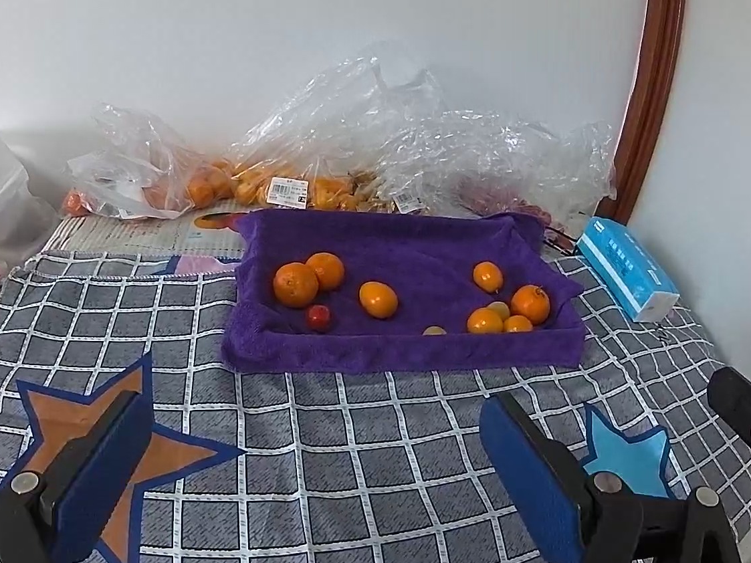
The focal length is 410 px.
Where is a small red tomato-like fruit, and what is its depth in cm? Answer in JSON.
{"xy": [317, 317], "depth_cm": 35.8}
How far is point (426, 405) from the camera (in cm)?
31.8
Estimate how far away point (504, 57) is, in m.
0.528
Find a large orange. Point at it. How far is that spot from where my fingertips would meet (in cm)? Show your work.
Where the fingertips would meet: at (315, 387), depth ≈ 13.1 cm
Large orange: at (295, 284), depth ≈ 37.2 cm
Forward = object depth - fingertip depth = 37.2 - 13.1 = 24.1 cm
Right of the fingertips ≈ -1.9 cm
Down from the fingertips ≈ -3.1 cm
Total distance = sqrt(forward^2 + right^2 + down^2) = sqrt(24.1^2 + (-1.9)^2 + (-3.1)^2) = 24.4 cm
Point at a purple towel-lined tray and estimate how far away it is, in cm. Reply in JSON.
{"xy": [424, 257], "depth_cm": 46.6}
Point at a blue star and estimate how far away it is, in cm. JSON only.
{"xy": [636, 459], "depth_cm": 25.9}
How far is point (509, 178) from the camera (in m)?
0.488
